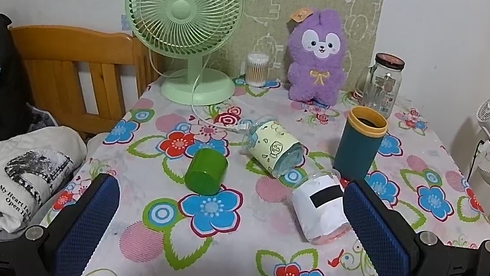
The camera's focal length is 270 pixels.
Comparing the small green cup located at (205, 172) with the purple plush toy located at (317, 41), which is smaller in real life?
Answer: small green cup
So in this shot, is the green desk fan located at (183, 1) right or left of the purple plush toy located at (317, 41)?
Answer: left
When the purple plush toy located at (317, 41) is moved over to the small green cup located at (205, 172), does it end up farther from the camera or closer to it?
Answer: closer
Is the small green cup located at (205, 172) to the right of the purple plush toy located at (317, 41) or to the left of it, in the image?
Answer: left
